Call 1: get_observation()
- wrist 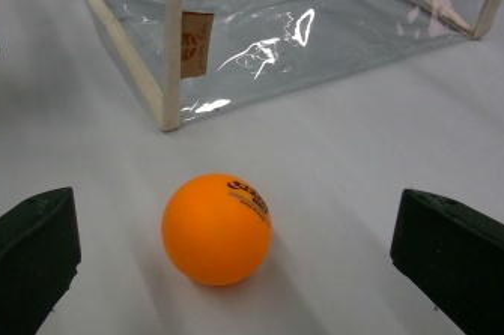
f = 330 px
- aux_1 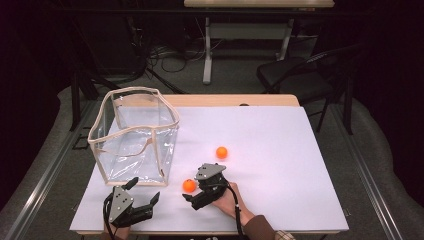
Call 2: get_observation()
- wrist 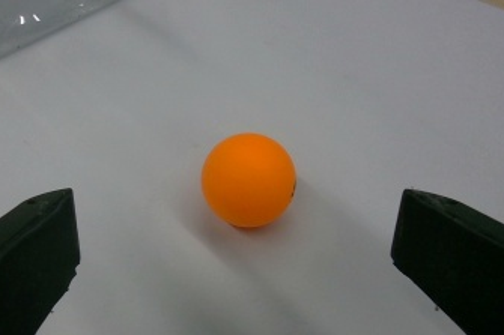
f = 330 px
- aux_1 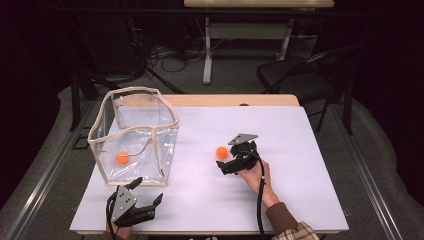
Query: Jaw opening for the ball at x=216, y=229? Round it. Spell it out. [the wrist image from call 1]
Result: Four centimetres
